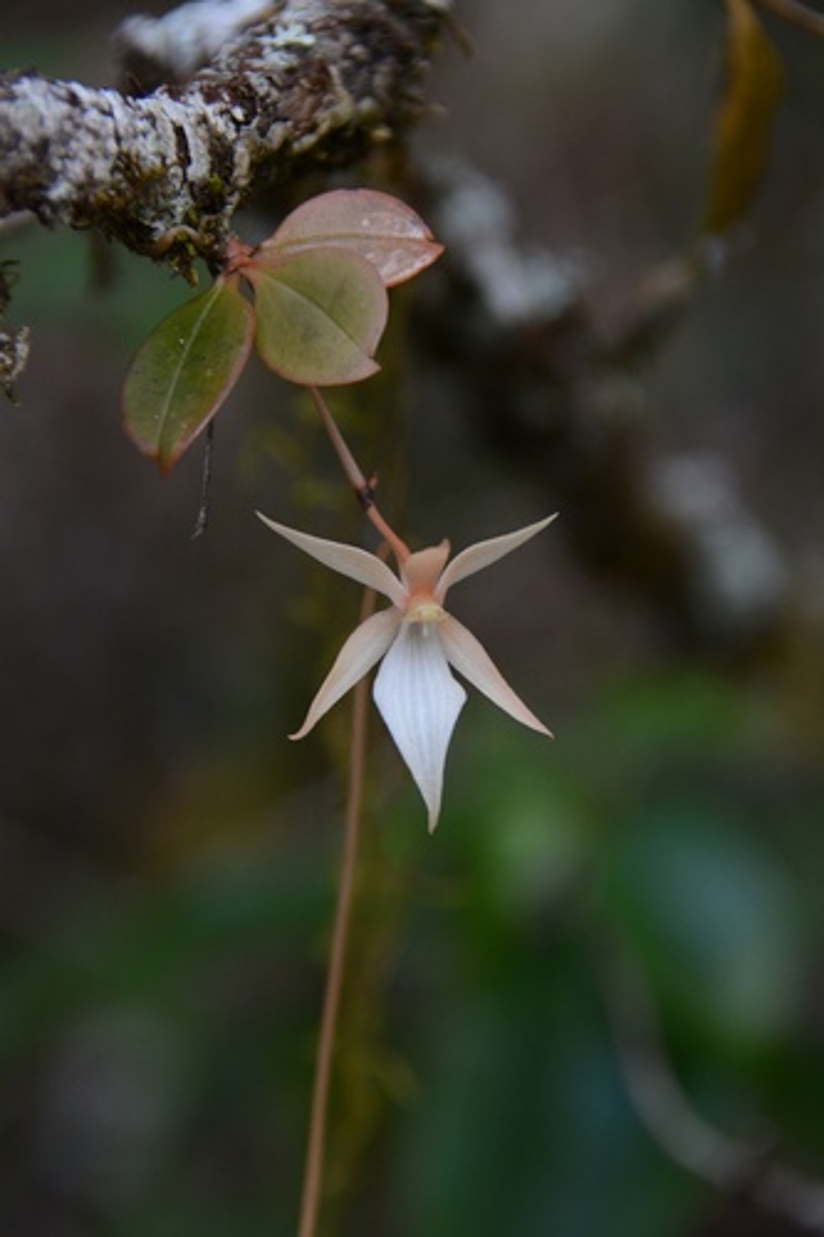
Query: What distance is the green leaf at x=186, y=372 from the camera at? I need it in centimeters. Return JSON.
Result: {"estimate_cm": 29.9}
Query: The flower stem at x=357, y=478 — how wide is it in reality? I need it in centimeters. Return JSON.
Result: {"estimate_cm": 0.2}
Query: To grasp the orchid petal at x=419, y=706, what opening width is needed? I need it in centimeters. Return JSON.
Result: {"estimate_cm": 1.0}
